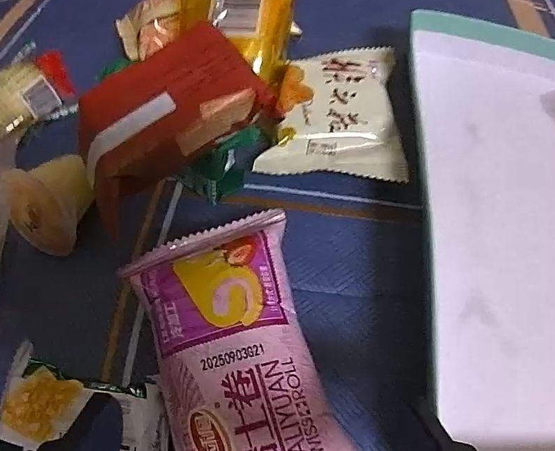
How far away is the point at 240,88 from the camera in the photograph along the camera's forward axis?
141 mm

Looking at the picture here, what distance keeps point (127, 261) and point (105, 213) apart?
0.133 feet

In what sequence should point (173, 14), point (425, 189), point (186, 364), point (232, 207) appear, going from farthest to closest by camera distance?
point (173, 14) > point (232, 207) > point (425, 189) > point (186, 364)

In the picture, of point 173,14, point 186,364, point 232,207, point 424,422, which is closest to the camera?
point 424,422

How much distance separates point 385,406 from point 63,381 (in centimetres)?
11.8

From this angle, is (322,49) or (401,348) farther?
(322,49)

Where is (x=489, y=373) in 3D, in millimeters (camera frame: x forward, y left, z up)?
(145, -84, -55)

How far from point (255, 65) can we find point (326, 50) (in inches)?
2.83

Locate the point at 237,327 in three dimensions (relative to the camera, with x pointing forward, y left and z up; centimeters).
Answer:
(12.7, 1.2, -3.1)

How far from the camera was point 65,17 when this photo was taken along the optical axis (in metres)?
0.292

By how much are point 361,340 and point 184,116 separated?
104 millimetres

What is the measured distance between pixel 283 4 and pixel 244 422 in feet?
0.590

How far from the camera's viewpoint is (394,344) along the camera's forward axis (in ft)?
0.510

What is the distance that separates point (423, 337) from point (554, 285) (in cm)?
6.9

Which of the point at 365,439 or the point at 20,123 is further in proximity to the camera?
the point at 20,123

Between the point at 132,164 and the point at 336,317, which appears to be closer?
the point at 132,164

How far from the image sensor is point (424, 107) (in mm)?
209

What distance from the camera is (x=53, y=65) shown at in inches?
9.83

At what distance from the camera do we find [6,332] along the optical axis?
164mm

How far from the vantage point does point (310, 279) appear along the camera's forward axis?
17.0 cm

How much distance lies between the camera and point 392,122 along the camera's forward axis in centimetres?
18.9

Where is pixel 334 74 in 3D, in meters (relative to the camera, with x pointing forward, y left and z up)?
(0.200, -0.028, 0.074)

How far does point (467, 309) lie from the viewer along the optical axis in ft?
0.517
